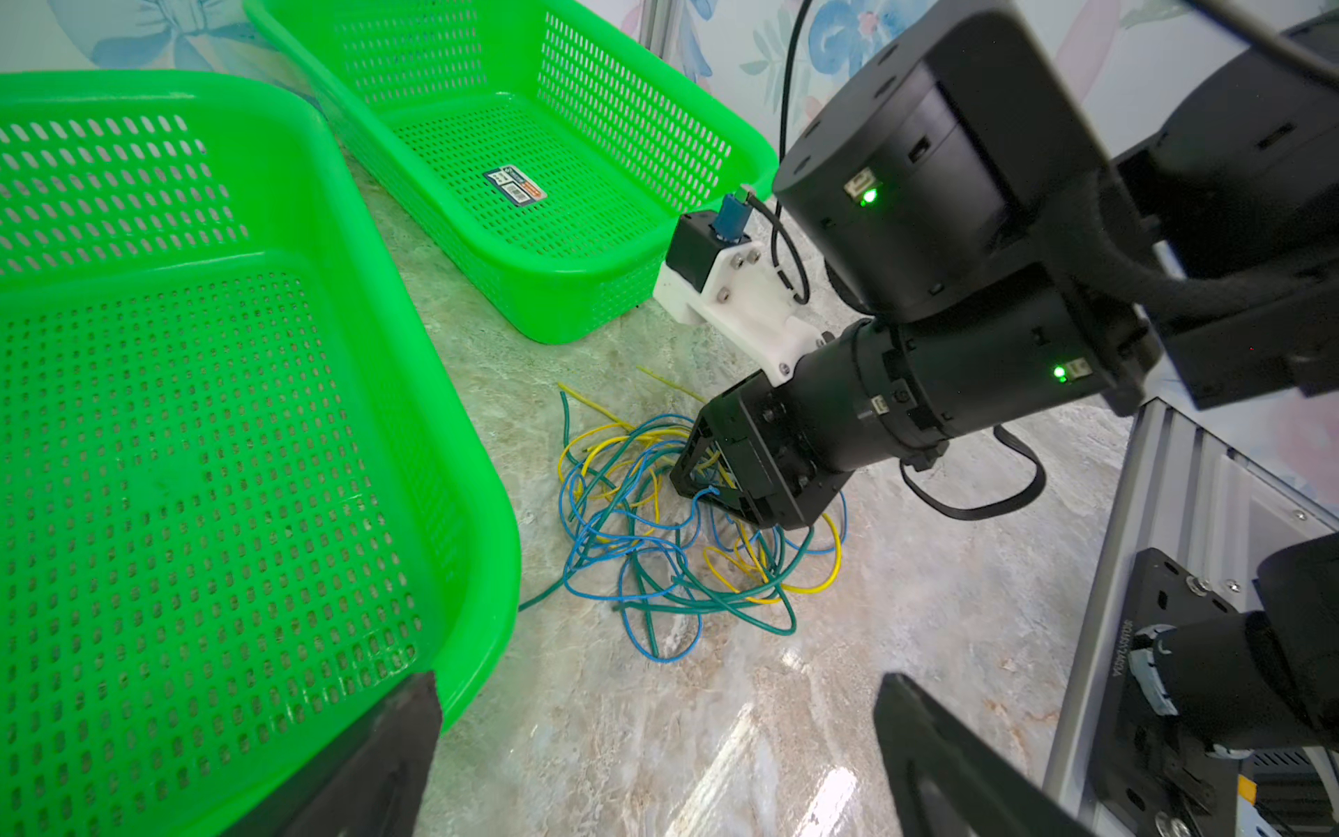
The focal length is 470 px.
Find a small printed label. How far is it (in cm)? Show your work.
Location: (509, 178)
Edge pixels: (496, 169), (535, 202)
Size in pixels = sqrt((535 - 496)^2 + (202 - 169)^2) = 51 px
Physical size: about 4.9 cm
Depth = focal length * physical size / size in pixels = 470 * 4.9 / 51 = 45.2 cm
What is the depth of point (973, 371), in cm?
16.1
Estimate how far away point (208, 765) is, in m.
0.192
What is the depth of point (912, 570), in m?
0.309
